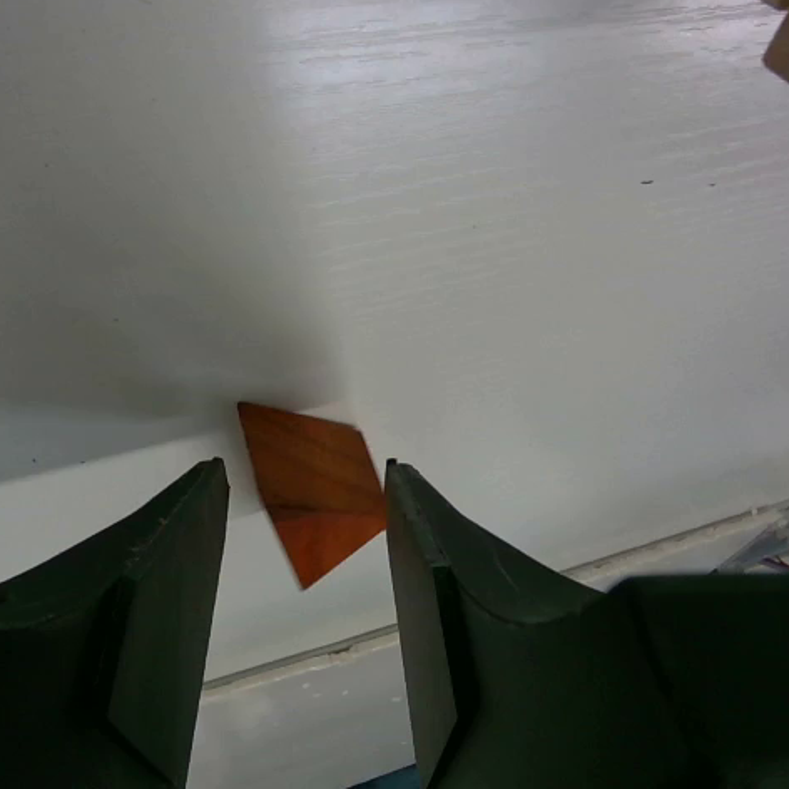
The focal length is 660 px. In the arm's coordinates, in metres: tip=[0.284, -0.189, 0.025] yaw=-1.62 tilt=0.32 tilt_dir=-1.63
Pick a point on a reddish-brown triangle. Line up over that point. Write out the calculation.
Reddish-brown triangle: pixel (316, 478)
Going straight down, the gripper lands at: (302, 470)
Offset right in the image ≈ 0.002 m
Offset up in the image ≈ -0.001 m
Image right, in the arm's axes = (cos(yaw), sin(yaw)) = (cos(-1.62), sin(-1.62)) = (-0.049, -0.999)
Image up, in the arm's axes = (-sin(yaw), cos(yaw)) = (0.999, -0.049)
Move = offset right × image right + offset up × image up = 0.002 × (-0.049, -0.999) + (-0.001) × (0.999, -0.049) = (-0.001, -0.002) m
Goal = tip + move = (0.284, -0.189) + (-0.001, -0.002) = (0.283, -0.191) m
Length of the move = √((-0.001)² + (-0.002)²) = 0.002 m
Lined up before the move (within 0.02 m)? 0.002 < 0.02, so yes
